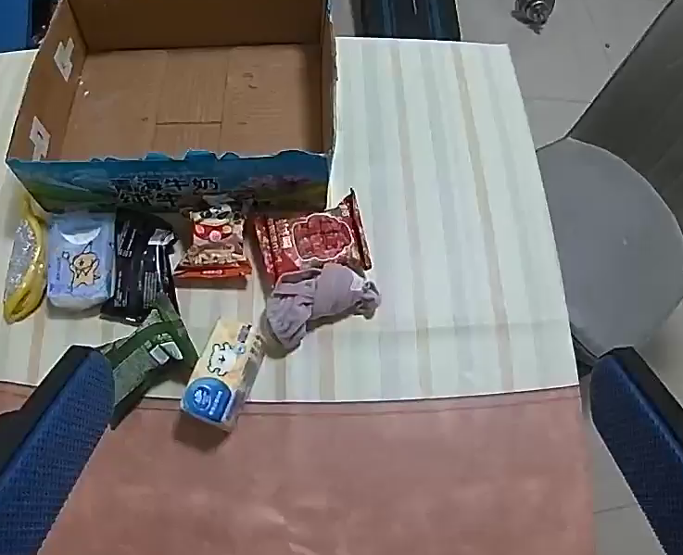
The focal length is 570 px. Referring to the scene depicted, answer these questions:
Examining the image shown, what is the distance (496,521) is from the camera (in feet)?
1.646

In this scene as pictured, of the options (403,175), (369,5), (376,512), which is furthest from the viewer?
(369,5)

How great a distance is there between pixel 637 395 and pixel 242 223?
1.628 ft

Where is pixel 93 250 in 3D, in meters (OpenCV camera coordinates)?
(-0.255, -0.021, 0.551)

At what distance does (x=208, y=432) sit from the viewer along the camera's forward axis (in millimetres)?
519

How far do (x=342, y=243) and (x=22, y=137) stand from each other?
35.5 cm

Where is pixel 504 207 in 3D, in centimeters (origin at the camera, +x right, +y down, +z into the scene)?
(18.4, -7.7, 62.5)

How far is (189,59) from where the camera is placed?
673mm

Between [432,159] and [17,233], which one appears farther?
[432,159]

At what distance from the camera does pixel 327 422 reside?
530 millimetres

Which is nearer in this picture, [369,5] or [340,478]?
[340,478]

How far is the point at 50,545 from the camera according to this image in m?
0.465

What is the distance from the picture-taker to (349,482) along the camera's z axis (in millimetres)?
511

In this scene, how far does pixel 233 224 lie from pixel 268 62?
0.245 m

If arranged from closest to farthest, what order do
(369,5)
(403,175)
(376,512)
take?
1. (376,512)
2. (403,175)
3. (369,5)

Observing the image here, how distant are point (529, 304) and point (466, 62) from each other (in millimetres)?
334

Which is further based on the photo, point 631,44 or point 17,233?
point 631,44

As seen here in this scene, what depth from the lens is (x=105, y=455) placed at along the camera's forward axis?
50.3 centimetres

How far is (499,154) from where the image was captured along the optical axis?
65.2cm

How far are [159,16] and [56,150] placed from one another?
8.19 inches

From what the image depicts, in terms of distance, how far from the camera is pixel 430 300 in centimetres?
58.0

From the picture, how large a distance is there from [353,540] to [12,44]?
3.591 ft

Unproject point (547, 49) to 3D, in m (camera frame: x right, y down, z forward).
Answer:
(0.669, -0.719, 1.654)
